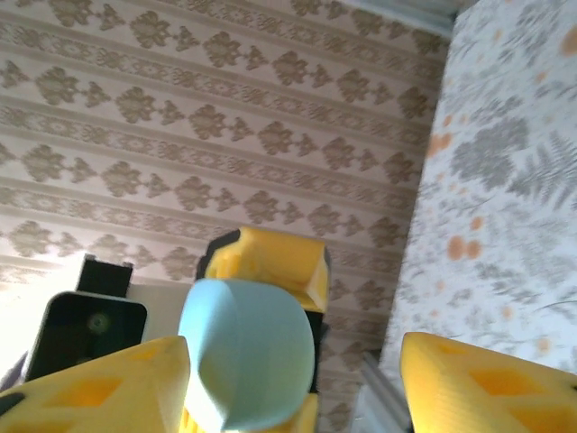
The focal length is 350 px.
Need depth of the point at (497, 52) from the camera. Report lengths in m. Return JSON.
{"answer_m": 0.541}
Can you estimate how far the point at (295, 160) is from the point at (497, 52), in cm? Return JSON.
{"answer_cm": 38.6}
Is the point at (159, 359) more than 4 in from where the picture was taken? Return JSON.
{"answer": false}
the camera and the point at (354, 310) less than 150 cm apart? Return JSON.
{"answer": true}
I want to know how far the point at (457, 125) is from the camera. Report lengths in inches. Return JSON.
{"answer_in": 23.9}
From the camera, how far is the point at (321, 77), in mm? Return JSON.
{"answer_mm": 715}
